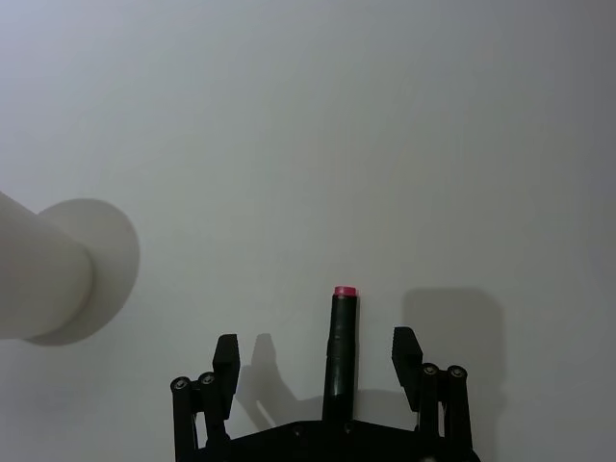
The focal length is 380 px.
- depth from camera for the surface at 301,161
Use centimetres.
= 26.3
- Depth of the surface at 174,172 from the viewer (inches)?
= 10.5
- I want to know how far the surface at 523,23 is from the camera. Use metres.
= 0.286
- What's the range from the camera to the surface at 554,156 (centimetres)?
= 25.3
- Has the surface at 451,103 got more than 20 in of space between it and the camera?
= No
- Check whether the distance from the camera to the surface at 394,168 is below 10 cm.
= No
